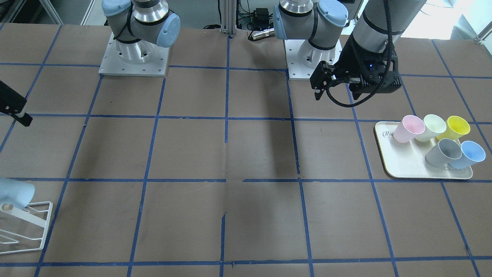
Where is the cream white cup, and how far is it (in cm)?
(434, 125), 93.5 cm
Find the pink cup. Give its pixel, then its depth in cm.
(411, 126), 93.4 cm
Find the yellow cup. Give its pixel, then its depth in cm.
(456, 127), 93.4 cm
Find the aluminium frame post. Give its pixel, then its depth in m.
(228, 7), 1.090 m
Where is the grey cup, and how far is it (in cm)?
(446, 151), 88.6 cm
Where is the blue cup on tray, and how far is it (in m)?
(472, 153), 0.883 m
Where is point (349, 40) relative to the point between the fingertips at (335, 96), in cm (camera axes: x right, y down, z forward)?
-2.2, -7.6, -14.2
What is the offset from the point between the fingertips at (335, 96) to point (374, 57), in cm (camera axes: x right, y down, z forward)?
1.7, -4.2, -15.7
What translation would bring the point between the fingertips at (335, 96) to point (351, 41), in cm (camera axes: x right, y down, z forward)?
-2.0, -7.4, -14.7
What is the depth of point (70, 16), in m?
2.416
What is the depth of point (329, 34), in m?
0.965
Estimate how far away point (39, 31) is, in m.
1.153
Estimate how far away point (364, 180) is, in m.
0.870
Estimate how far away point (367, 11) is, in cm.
42.4
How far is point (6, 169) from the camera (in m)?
0.832
